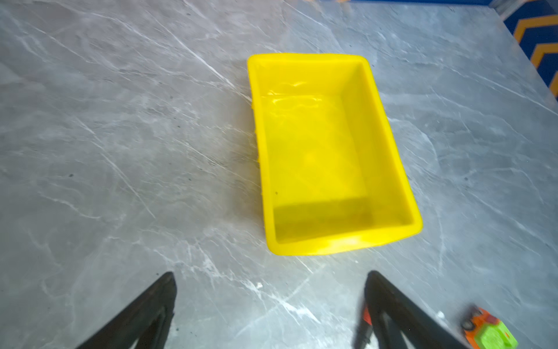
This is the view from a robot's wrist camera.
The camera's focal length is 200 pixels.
1. Distance between end-effector fingertips and the yellow bin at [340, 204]?
a. 22.2 centimeters
b. 71.0 centimeters
c. 39.7 centimeters
a. 22.2 centimeters
